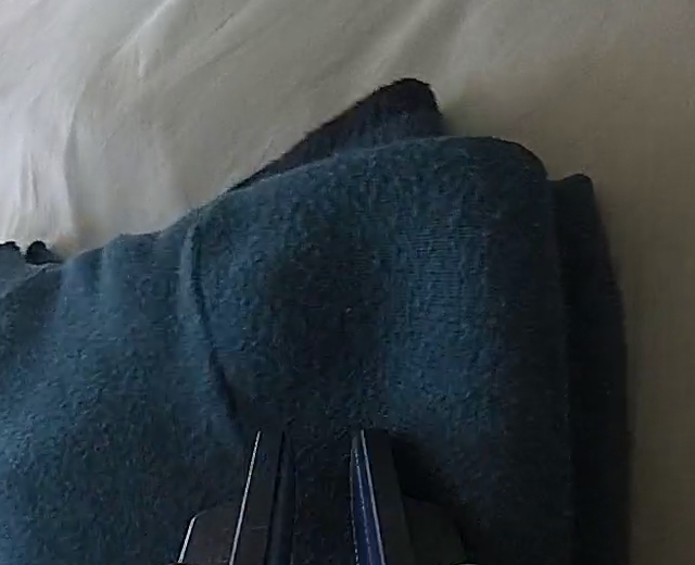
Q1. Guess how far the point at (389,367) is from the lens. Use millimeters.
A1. 156

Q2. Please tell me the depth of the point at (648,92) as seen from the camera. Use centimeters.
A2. 16.4

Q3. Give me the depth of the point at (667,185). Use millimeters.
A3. 154

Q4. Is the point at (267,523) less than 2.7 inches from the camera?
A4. no

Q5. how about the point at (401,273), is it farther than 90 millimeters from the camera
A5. yes

